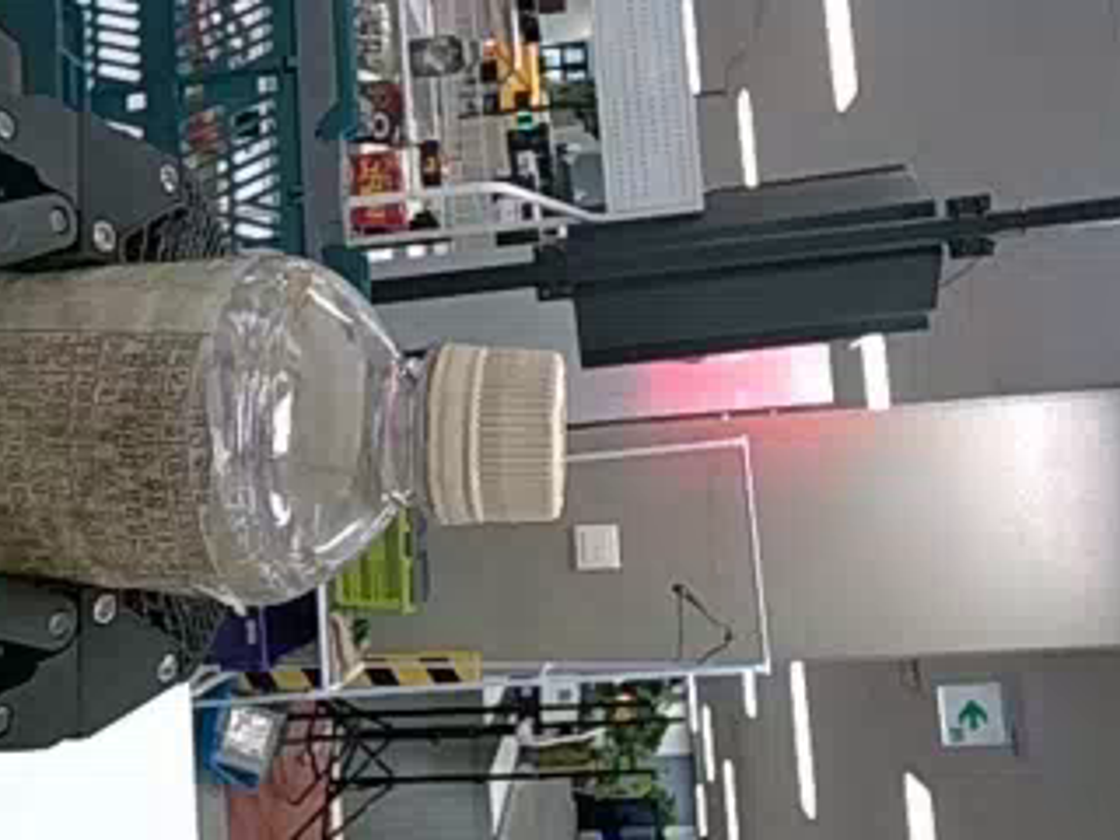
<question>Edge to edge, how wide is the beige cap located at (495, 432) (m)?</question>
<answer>0.024 metres</answer>
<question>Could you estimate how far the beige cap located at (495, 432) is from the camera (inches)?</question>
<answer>5.2 inches</answer>
